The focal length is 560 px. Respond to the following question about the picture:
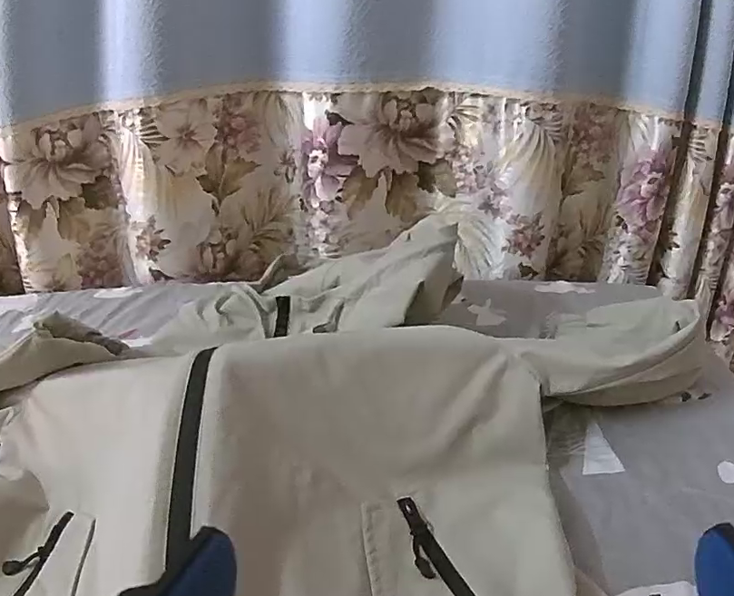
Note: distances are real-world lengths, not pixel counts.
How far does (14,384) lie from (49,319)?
65 mm

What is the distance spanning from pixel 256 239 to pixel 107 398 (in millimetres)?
512

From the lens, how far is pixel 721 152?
64.8 centimetres

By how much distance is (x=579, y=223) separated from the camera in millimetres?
811

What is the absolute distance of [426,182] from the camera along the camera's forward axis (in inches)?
30.91

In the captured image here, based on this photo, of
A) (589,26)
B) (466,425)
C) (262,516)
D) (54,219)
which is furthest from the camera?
(54,219)

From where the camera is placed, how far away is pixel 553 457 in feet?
1.327

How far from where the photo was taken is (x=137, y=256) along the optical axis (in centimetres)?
73.9

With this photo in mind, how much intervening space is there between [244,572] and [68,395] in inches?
9.04

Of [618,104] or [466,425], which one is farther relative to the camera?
[618,104]

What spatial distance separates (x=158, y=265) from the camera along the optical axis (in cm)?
73.5

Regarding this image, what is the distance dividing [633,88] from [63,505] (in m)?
0.796

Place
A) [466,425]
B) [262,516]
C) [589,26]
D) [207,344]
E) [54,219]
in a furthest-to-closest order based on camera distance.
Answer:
1. [54,219]
2. [589,26]
3. [207,344]
4. [466,425]
5. [262,516]

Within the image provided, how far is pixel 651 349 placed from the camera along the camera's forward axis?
40.0 centimetres

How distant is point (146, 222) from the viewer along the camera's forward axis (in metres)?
0.709

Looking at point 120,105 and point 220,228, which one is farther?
point 220,228

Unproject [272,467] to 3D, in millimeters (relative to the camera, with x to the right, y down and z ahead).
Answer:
(-58, 98, 317)

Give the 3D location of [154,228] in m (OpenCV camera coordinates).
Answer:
(-0.287, -0.098, 0.713)

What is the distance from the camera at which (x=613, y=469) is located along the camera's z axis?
386 millimetres

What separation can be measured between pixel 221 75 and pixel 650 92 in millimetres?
564

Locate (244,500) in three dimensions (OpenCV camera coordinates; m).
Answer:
(-0.070, 0.108, 0.288)

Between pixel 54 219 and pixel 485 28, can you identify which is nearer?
pixel 485 28

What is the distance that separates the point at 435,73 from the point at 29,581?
0.713 metres
